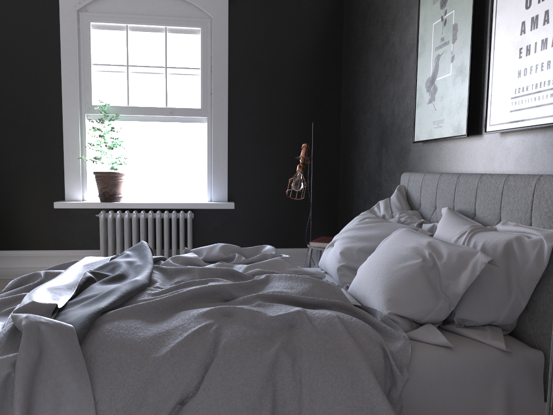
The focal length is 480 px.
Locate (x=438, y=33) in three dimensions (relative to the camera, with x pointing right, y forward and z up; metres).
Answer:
(1.10, 3.25, 1.24)

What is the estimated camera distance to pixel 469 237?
7.45 feet

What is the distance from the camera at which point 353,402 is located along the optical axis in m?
1.72

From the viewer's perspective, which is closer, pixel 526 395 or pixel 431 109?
pixel 526 395

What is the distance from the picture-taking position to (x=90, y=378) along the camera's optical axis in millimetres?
1692

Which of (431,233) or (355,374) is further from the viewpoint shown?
(431,233)

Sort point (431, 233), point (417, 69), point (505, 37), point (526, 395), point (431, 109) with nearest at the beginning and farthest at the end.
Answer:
1. point (526, 395)
2. point (505, 37)
3. point (431, 233)
4. point (431, 109)
5. point (417, 69)

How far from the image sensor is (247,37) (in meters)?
5.67

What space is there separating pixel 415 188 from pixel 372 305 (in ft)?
4.42

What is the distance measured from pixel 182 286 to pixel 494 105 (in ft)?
6.34

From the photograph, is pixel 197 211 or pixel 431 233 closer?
pixel 431 233

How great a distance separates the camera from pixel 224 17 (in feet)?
18.0

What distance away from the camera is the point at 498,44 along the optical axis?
2568 millimetres

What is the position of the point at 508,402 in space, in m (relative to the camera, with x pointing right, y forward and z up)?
(0.95, 1.96, -0.76)

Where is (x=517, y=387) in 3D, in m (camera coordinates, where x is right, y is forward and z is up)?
(0.99, 1.97, -0.70)

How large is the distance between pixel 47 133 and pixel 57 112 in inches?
10.2

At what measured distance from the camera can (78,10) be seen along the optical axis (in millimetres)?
5304

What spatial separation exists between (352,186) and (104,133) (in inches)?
114

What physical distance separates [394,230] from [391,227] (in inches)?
1.4

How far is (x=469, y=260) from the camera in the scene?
2045 millimetres

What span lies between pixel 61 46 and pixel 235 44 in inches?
76.2

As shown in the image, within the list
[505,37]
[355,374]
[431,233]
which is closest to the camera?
[355,374]

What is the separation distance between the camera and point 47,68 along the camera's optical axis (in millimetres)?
5415
